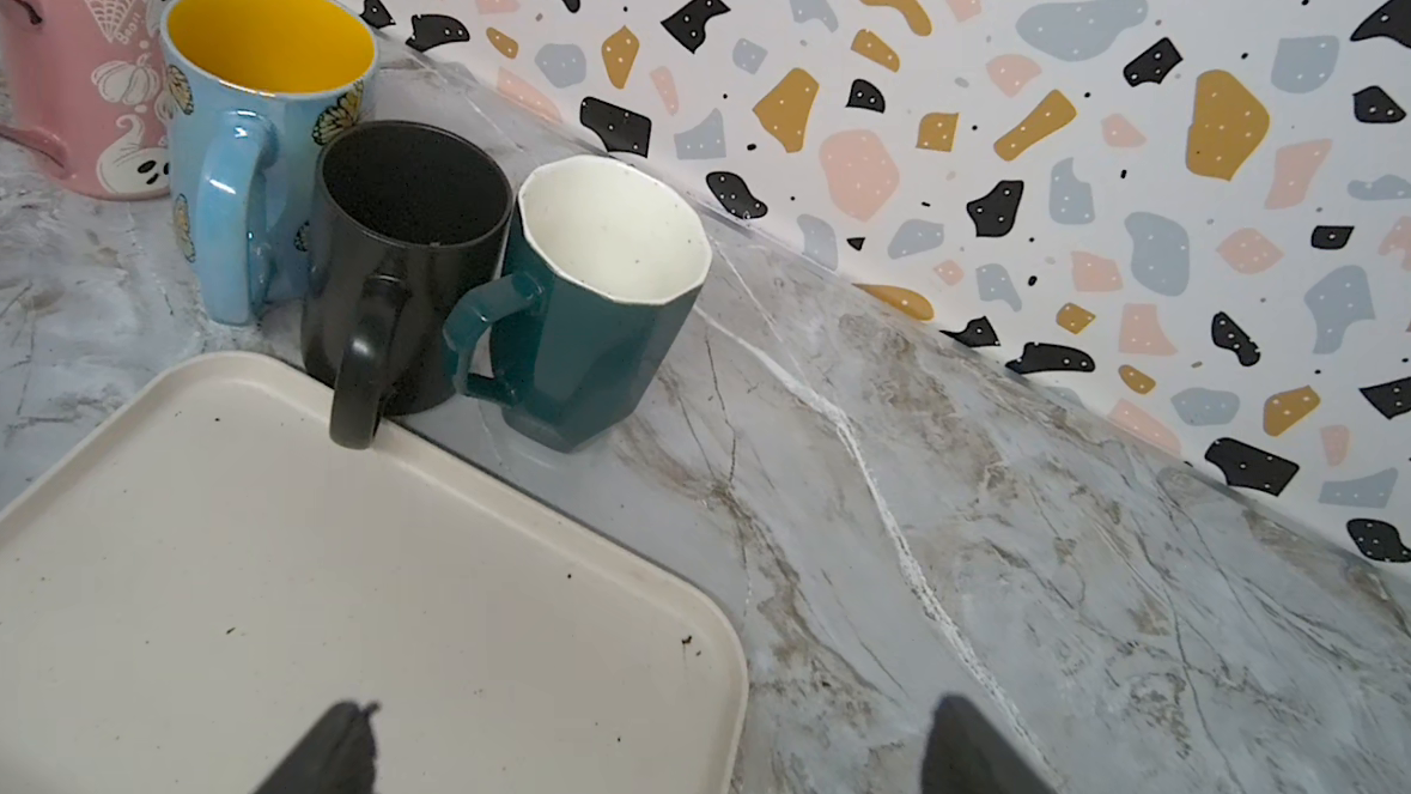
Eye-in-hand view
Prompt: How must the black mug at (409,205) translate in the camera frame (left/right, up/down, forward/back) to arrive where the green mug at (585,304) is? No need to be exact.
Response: 9 centimeters to the right, 4 centimeters down, 7 centimeters back

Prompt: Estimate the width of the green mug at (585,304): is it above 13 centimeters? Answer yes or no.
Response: no

